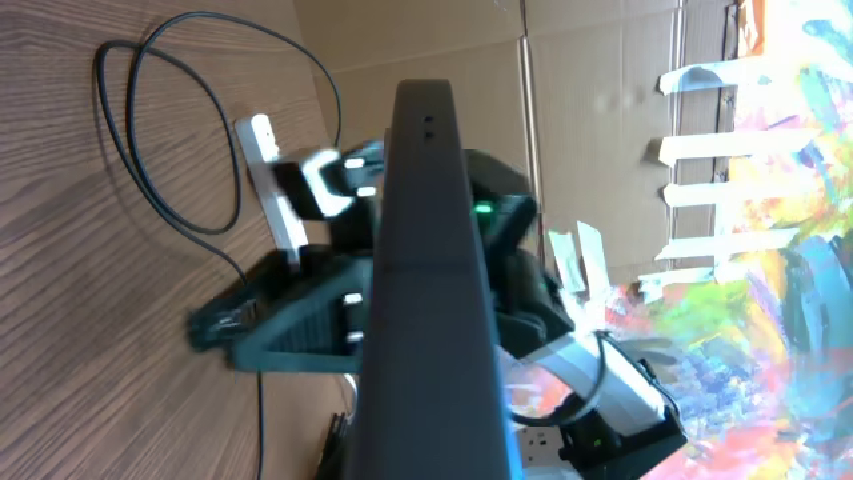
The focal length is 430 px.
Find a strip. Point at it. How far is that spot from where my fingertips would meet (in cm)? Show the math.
Where the fingertips would meet: at (423, 394), depth: about 9.5 cm
Strip: at (736, 144), depth: about 94.1 cm
Ahead = object depth - fingertip depth = 94.1 - 9.5 = 84.6 cm
Right of the fingertips: about 67.9 cm
Down from the fingertips: about -24.5 cm
Straight-line distance = sqrt(ahead^2 + right^2 + down^2) = sqrt(84.6^2 + 67.9^2 + (-24.5)^2) = 111.2 cm
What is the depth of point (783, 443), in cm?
127.5
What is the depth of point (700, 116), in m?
0.919
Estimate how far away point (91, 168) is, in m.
0.321
